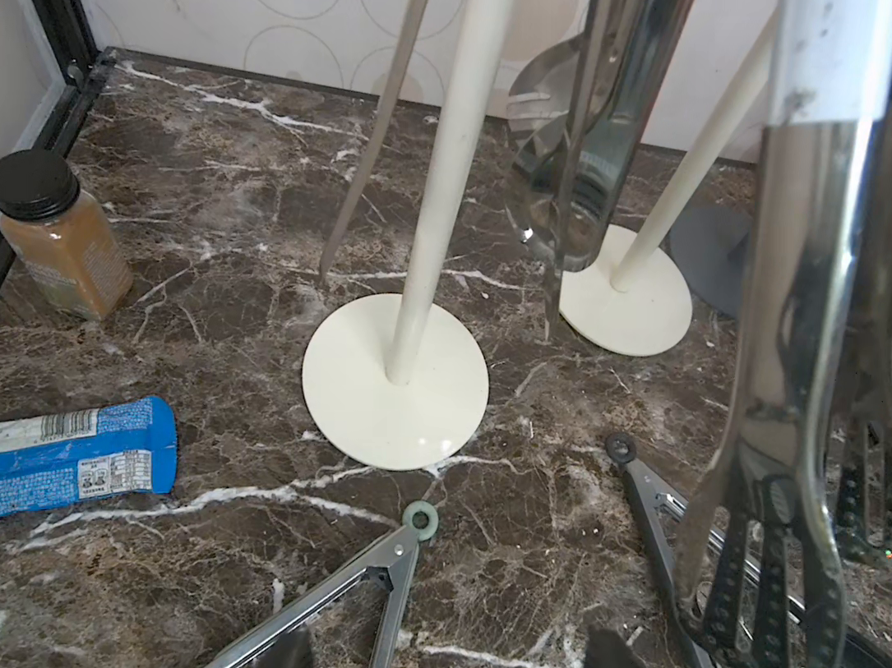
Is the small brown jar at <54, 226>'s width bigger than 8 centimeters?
No.

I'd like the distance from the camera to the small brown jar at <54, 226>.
Close to 32.5 centimeters.

